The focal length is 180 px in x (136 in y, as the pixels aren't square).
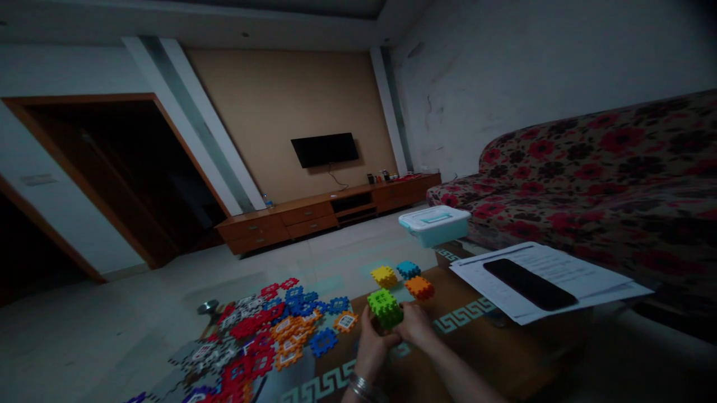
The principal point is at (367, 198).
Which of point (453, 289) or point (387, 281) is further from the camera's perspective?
point (453, 289)

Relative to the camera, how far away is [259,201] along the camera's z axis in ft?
6.85

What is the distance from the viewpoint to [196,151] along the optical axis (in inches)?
66.63

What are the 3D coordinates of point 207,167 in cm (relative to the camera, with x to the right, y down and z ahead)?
(-160.4, -40.9, 177.5)

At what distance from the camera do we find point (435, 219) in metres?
0.69

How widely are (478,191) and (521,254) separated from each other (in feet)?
2.84

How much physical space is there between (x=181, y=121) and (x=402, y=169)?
2.49 metres

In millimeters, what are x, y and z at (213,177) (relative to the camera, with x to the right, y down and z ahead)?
(-1598, -286, 1837)

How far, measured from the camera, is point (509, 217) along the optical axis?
0.91 m

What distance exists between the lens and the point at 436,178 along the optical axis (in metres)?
2.54

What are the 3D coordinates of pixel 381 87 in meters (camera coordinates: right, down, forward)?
(0.174, -1.797, 2.169)

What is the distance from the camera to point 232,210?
2109mm

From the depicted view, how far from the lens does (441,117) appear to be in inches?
77.75

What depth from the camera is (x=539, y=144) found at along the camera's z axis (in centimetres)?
120.4

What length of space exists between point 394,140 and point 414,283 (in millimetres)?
2505

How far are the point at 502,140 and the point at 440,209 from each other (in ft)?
3.92

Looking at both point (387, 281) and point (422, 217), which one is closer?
point (387, 281)

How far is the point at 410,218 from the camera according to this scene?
74.0cm

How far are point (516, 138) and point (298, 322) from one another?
71.96 inches

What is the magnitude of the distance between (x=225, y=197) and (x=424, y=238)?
7.316ft

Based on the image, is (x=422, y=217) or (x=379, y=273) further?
(x=422, y=217)
